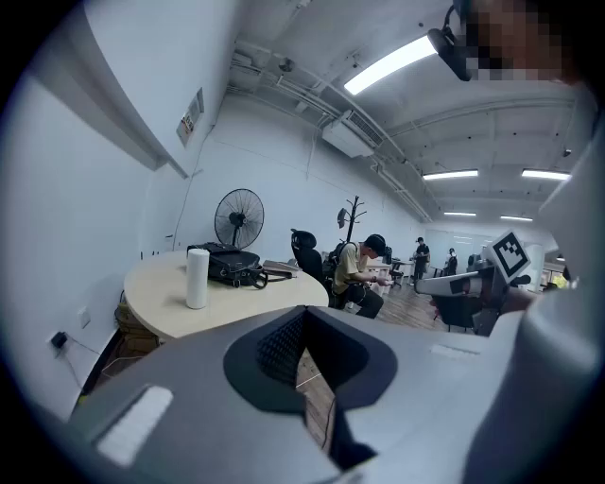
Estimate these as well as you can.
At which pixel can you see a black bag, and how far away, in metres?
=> x=229, y=265, 0.5 meters
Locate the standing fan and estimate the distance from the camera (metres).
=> x=238, y=216, 1.7 meters
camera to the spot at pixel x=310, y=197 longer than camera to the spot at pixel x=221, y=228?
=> yes
